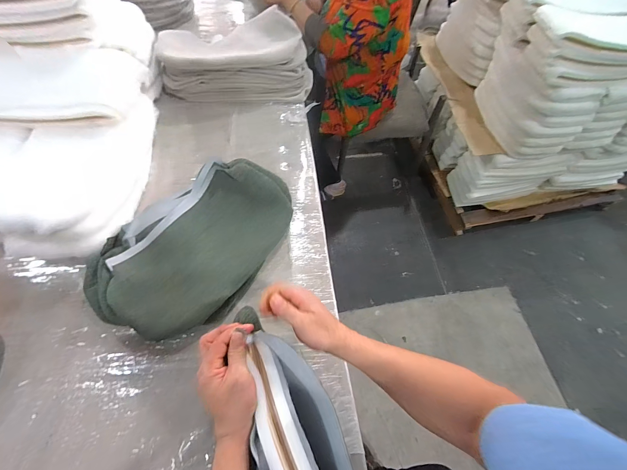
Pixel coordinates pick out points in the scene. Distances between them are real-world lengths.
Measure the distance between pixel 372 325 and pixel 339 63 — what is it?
3.697ft

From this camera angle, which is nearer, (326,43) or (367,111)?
(326,43)

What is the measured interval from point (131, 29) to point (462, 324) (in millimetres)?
1701

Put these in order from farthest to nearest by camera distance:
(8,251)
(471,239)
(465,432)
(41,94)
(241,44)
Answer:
(471,239)
(241,44)
(41,94)
(8,251)
(465,432)

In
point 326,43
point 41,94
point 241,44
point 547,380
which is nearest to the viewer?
point 41,94

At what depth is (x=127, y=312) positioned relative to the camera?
590 mm

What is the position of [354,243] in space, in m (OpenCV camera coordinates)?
(0.211, 0.045, 1.477)

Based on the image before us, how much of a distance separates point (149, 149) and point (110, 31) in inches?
12.52

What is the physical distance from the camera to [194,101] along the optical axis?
3.181ft

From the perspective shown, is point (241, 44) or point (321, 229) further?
point (241, 44)

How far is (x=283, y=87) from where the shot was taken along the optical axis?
951 mm

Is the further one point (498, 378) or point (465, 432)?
point (498, 378)

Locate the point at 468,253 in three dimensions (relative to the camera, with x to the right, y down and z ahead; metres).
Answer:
(0.871, 0.104, 1.609)

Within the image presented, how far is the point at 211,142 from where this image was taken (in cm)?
87.0

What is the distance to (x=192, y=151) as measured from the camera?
3.017ft

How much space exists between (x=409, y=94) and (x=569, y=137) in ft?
2.338

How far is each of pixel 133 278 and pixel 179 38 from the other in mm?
773

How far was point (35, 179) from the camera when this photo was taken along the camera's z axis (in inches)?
24.57

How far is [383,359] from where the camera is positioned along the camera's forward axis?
0.409m

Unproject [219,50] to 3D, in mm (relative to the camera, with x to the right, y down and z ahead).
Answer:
(-303, -594, 920)

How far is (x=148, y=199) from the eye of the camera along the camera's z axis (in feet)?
2.575

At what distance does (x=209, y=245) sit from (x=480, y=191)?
4.396 ft

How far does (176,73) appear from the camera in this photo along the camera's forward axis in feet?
2.850
